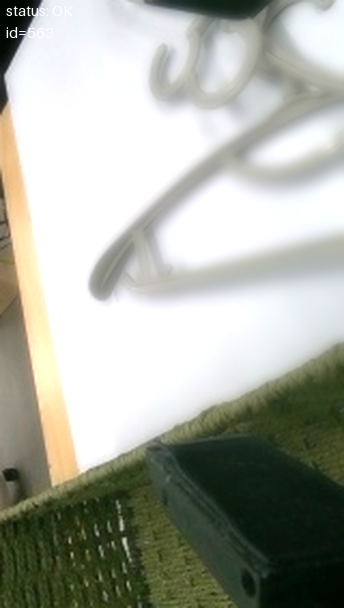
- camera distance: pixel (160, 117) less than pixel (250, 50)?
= No.
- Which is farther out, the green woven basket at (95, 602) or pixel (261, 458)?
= green woven basket at (95, 602)
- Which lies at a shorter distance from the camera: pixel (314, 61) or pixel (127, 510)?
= pixel (314, 61)
